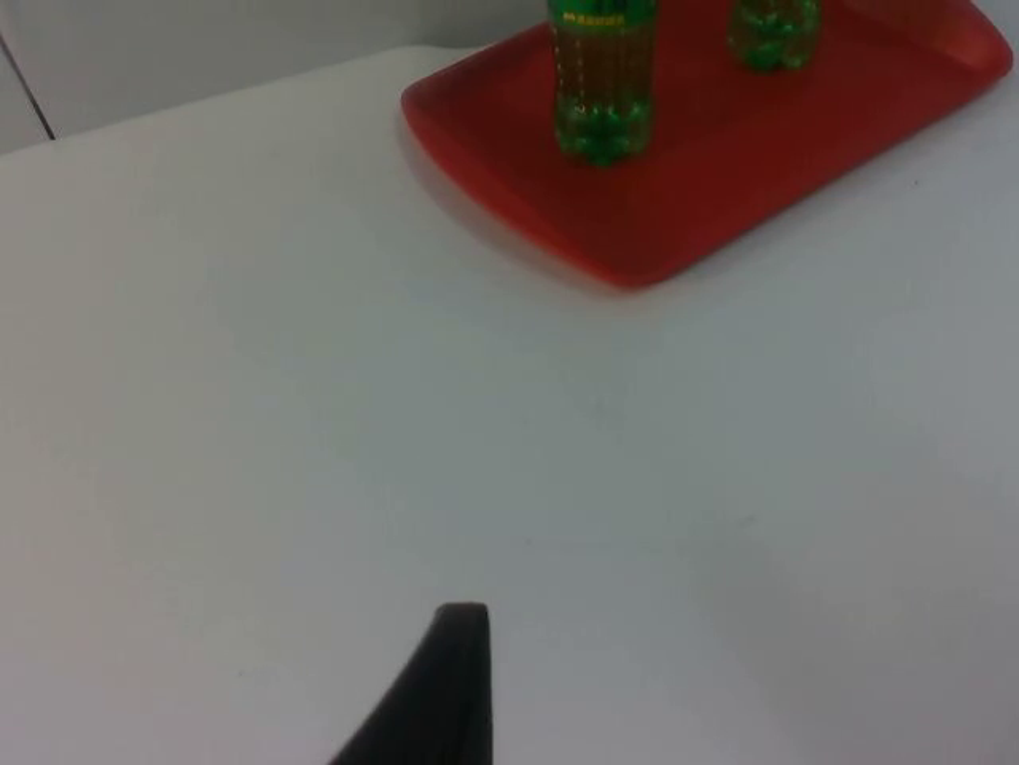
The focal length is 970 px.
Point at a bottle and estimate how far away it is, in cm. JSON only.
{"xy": [602, 39], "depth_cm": 56.4}
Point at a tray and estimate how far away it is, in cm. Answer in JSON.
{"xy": [749, 142], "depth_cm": 63.9}
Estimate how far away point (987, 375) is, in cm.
50.3
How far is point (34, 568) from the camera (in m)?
0.47
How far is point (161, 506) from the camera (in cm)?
48.7
